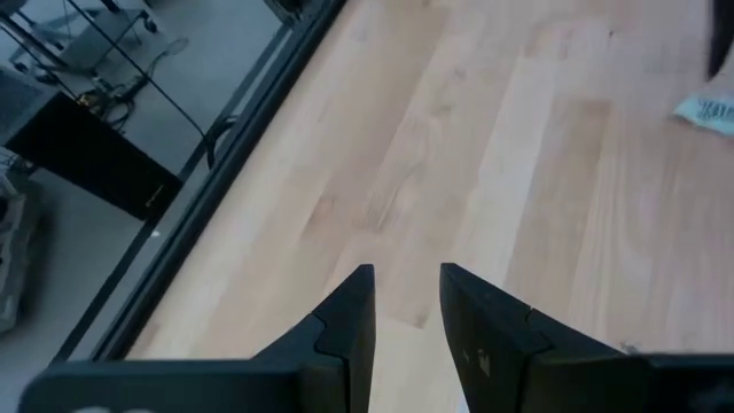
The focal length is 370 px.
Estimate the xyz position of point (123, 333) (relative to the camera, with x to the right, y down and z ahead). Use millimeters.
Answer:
(-226, 113, 337)

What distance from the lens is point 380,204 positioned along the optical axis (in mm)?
341

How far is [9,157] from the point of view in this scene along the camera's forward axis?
76.60 inches

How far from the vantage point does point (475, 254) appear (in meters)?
0.296

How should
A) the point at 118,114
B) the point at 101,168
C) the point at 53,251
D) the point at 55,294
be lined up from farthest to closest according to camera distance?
the point at 118,114
the point at 53,251
the point at 55,294
the point at 101,168

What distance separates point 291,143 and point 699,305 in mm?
371

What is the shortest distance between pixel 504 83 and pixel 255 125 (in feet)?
0.894

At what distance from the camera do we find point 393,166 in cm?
35.8

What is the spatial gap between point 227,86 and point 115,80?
932mm

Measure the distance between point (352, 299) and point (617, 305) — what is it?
249 mm

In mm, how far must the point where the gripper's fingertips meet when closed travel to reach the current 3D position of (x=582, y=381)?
66

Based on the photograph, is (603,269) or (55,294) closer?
(603,269)

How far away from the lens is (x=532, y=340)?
0.062 metres

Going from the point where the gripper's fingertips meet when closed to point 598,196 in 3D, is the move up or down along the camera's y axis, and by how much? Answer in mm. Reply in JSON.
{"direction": "up", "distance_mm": 30}

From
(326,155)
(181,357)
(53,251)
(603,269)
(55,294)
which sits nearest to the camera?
(603,269)

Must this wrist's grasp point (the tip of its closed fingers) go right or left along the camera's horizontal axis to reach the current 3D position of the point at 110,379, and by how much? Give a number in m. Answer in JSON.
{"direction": "left", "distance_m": 0.035}

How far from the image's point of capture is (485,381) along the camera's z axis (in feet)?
0.242

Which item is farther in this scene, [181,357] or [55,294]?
[55,294]

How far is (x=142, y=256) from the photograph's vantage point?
5.099 ft

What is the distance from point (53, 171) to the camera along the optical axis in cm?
128.8

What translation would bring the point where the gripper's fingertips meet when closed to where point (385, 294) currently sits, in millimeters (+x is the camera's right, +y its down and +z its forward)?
(3, 48, 190)

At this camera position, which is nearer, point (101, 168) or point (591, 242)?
point (591, 242)

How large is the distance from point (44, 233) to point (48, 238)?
5.8 centimetres

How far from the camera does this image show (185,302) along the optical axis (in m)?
0.345

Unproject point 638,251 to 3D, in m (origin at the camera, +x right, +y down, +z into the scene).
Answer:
(0.193, 0.030, 0.265)

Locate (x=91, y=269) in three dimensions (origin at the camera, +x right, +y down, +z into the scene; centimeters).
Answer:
(-121.0, 25.5, 159.3)

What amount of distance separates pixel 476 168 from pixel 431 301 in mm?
127
